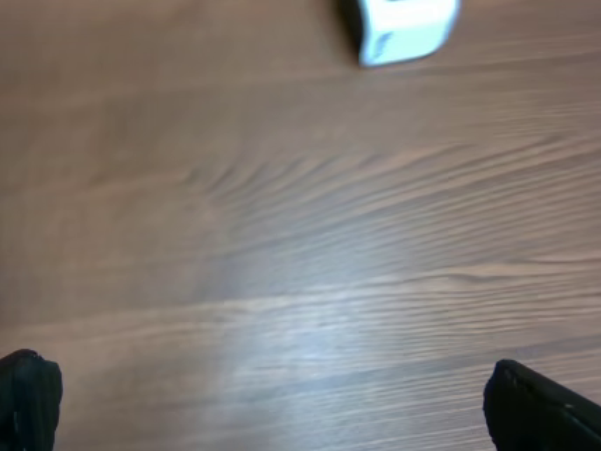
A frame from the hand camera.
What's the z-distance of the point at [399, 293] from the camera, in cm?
39.2 centimeters
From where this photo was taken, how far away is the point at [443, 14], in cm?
43.5 centimeters
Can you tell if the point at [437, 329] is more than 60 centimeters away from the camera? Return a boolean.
False
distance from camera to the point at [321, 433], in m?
0.347 meters
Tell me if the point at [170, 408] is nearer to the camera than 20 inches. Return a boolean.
True
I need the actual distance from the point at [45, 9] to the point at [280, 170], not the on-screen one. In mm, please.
297 millimeters
